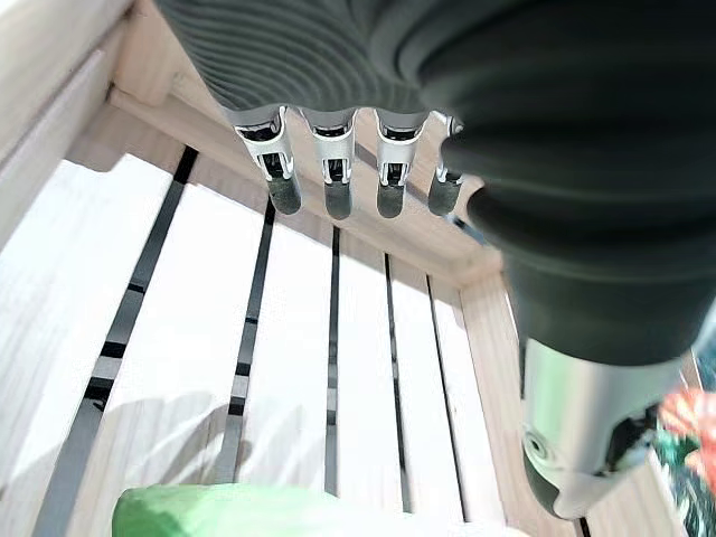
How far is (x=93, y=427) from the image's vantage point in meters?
0.19

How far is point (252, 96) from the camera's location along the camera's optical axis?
84mm

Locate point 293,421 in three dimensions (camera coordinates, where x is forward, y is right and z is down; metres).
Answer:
(0.269, -0.055, 0.101)

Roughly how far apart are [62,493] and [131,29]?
285 mm

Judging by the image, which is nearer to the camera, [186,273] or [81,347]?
[81,347]

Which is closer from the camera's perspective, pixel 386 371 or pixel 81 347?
pixel 81 347

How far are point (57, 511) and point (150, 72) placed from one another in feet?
0.93

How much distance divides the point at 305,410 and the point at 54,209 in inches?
8.51

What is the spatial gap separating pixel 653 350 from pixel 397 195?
132mm

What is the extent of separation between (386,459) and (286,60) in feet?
1.03

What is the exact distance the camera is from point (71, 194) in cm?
23.0

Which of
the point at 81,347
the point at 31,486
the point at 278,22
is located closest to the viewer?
the point at 278,22

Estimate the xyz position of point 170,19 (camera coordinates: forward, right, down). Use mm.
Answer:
(65, -36, -50)

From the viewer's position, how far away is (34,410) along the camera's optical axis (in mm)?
177

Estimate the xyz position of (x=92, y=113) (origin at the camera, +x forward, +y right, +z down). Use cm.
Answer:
(25.5, -19.9, -12.8)

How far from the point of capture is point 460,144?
63mm

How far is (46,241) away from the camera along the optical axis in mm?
210

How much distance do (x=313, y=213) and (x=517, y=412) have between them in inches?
12.51

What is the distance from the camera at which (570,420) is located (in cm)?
7.8

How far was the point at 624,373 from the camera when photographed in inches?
2.60

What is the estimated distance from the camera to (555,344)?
0.235 ft

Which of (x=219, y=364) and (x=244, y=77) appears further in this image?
(x=219, y=364)

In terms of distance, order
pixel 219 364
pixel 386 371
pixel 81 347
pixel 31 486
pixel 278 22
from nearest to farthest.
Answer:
pixel 278 22, pixel 31 486, pixel 81 347, pixel 219 364, pixel 386 371
